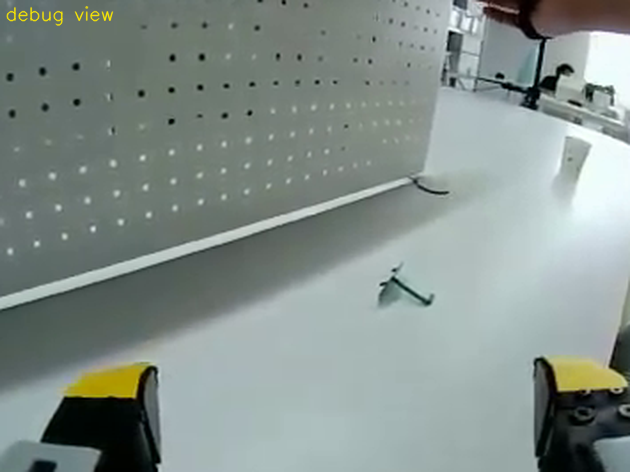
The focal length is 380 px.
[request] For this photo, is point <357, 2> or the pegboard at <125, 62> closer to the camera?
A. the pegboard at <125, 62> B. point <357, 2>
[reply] A. the pegboard at <125, 62>
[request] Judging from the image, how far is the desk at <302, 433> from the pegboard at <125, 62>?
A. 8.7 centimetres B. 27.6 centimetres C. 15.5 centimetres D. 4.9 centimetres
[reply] B. 27.6 centimetres
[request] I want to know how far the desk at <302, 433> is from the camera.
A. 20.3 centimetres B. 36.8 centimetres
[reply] A. 20.3 centimetres
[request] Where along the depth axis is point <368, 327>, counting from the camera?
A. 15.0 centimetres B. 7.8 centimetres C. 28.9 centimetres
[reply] C. 28.9 centimetres
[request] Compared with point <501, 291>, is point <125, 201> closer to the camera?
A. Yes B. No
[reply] A. Yes
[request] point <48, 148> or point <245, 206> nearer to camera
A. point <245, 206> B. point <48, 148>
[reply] B. point <48, 148>
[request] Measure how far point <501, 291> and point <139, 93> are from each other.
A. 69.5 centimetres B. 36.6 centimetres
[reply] B. 36.6 centimetres
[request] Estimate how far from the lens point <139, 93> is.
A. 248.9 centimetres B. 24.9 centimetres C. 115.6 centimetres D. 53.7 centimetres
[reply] B. 24.9 centimetres
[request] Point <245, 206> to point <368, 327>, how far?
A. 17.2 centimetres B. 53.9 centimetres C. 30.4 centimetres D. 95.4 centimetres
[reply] A. 17.2 centimetres
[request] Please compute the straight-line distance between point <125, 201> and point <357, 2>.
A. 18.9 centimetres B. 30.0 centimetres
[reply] B. 30.0 centimetres
